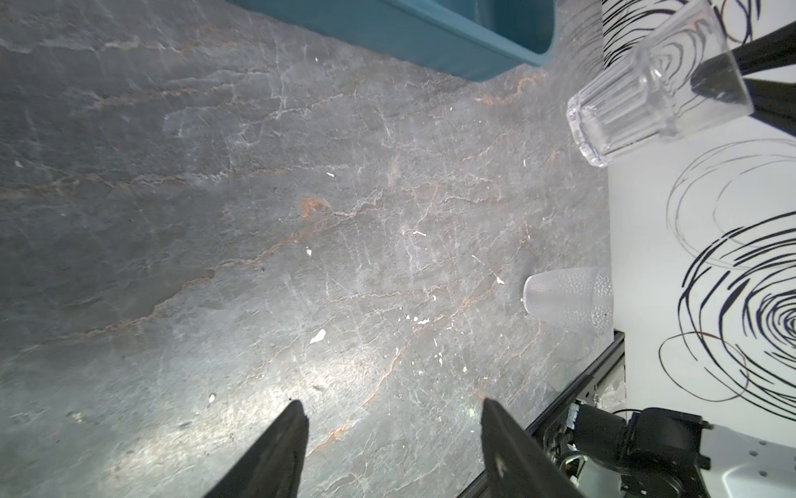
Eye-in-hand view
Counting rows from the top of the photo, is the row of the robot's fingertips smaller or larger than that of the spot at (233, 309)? Larger.
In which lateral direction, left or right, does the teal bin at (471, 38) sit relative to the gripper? Right.
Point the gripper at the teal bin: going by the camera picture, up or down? Up.
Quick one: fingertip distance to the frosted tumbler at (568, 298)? 0.286 metres.
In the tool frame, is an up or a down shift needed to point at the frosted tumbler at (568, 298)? Down.
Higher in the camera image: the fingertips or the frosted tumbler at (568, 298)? The frosted tumbler at (568, 298).
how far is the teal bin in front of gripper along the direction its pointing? 0.158 metres.
